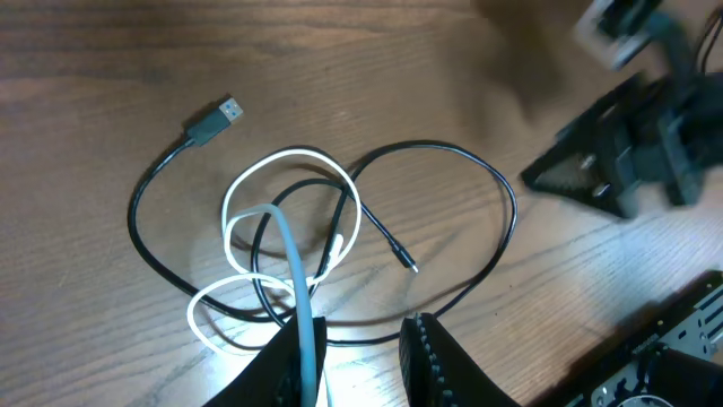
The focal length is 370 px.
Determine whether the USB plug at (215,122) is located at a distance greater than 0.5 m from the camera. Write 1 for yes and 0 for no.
0

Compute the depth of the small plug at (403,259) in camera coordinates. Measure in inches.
About 12.3 in

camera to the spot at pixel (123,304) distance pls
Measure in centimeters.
About 23.7 cm

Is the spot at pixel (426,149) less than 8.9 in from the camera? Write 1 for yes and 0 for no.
0

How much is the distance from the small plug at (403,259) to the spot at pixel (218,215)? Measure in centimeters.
About 15.1 cm

